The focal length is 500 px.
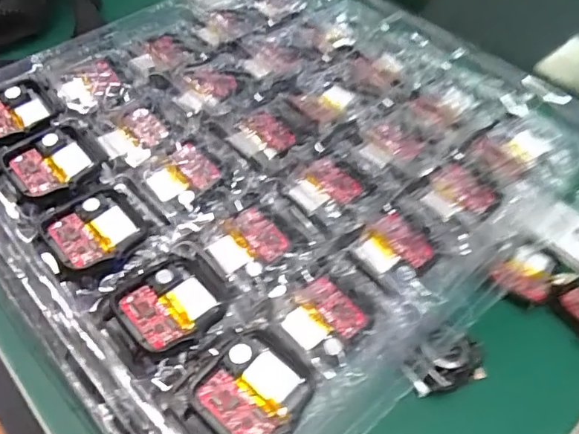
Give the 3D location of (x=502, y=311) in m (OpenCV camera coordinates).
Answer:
(0.119, 0.054, 0.304)

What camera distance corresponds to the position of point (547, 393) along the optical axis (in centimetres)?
28.6

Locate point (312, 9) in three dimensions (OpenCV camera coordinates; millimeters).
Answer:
(15, -147, 362)

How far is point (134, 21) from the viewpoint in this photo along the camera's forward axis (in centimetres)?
31.9

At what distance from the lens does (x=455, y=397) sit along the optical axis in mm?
276

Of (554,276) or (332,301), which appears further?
(554,276)

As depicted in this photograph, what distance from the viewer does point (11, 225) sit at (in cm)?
23.3

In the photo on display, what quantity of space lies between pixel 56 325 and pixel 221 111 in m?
0.146

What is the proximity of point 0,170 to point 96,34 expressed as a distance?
0.117 meters

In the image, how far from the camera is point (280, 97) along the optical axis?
29.3 centimetres

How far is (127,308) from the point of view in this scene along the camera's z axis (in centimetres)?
20.5

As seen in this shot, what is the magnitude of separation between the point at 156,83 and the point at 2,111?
0.089m

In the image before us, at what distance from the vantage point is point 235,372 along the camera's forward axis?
195mm

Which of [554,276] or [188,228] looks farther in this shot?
[554,276]

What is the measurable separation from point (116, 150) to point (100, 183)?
0.125 feet

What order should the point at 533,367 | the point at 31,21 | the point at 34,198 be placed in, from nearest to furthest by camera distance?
the point at 34,198
the point at 533,367
the point at 31,21

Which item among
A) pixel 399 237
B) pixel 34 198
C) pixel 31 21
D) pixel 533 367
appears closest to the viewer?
pixel 34 198

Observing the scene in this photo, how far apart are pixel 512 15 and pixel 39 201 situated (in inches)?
54.10

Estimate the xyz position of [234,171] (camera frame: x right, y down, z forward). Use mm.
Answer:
(-30, -24, 263)

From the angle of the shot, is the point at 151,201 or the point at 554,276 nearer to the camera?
the point at 151,201

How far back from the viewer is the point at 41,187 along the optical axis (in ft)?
0.760

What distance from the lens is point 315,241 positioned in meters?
0.248

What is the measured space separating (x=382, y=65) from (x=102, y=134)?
7.62 inches
